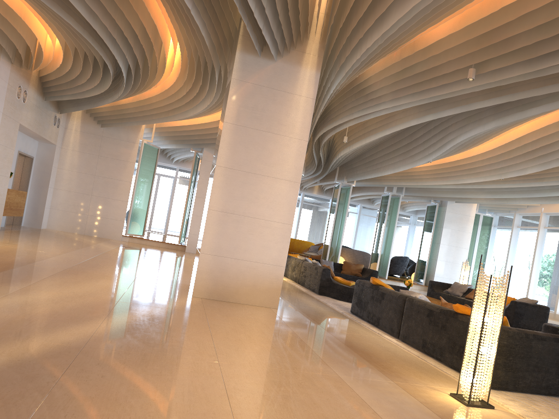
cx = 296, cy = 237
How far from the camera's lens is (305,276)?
11010mm

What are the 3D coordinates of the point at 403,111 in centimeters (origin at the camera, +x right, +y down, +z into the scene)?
(202, -237, 908)

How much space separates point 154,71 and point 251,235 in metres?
5.58

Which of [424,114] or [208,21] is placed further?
[424,114]

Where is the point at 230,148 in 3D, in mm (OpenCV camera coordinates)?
(-928, -1256, 6844)

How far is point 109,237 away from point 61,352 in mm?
13316

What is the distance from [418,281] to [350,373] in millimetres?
15517

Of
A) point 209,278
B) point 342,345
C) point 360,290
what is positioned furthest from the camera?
point 360,290

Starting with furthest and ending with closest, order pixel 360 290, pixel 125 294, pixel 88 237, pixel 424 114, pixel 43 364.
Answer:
pixel 88 237 → pixel 424 114 → pixel 360 290 → pixel 125 294 → pixel 43 364

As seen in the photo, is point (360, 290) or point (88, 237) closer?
point (360, 290)

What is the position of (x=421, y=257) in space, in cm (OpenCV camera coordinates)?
(495, 79, 1918)

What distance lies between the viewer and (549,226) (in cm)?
1667

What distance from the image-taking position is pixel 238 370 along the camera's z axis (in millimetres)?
3631

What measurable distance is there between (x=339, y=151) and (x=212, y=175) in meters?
6.55

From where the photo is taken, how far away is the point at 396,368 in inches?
183

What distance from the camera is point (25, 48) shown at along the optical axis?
10374 millimetres

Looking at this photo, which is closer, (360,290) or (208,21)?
(208,21)

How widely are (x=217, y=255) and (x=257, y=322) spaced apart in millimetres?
1485

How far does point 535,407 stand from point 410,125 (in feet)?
19.8

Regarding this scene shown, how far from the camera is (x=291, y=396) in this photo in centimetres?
325

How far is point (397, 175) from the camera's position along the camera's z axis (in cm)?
1610

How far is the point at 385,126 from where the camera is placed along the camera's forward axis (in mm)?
9901

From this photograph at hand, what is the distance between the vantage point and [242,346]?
4425 mm
